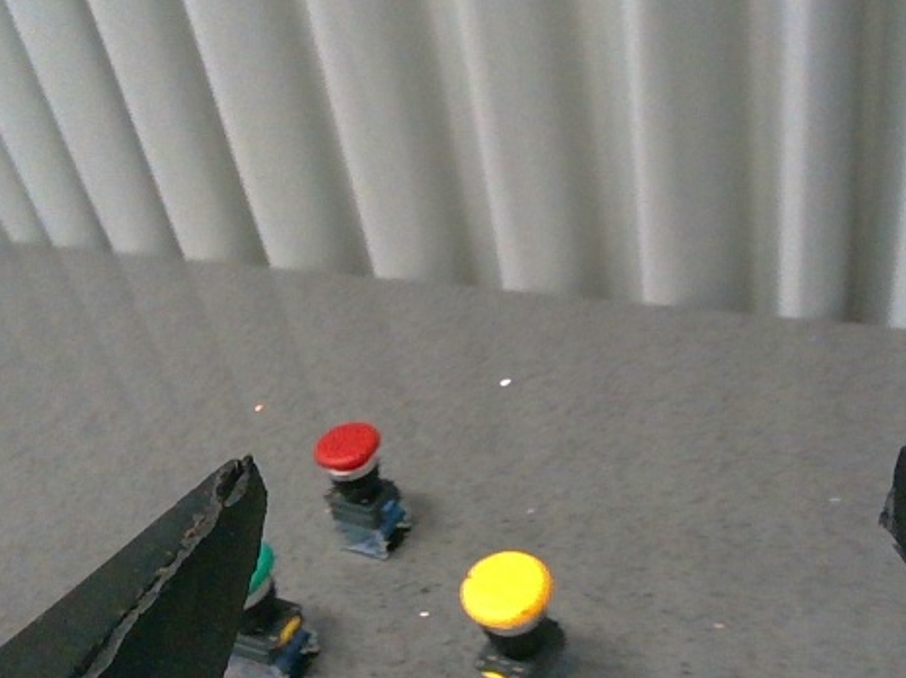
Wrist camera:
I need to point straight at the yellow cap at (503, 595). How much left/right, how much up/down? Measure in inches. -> left 0.1 in; down 7.7 in
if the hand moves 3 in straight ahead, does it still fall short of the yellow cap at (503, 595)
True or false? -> true
